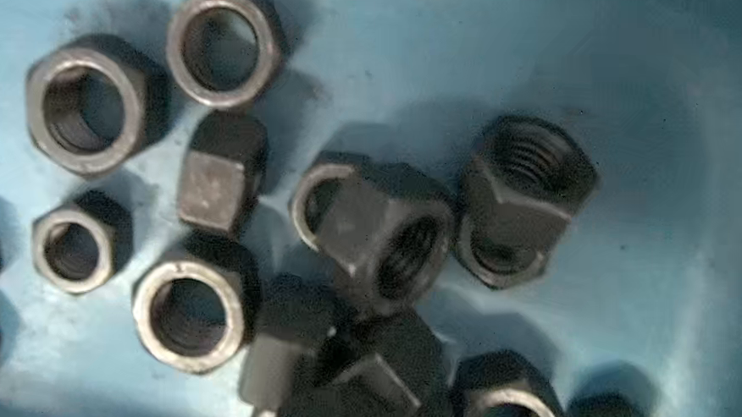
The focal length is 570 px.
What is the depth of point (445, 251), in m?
0.11
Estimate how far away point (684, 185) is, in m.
0.11
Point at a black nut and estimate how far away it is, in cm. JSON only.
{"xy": [385, 232], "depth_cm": 9.7}
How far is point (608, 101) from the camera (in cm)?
11.1
